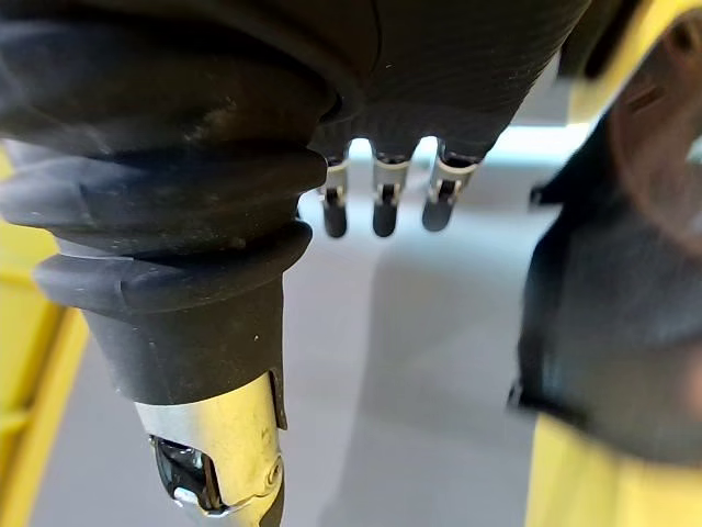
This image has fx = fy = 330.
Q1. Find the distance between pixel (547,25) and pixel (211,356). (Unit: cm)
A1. 9cm

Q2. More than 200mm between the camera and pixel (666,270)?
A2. no

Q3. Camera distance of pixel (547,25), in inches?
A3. 2in

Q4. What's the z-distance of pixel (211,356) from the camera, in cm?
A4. 7cm

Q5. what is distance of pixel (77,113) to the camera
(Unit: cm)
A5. 4cm

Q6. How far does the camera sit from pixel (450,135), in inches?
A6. 4in

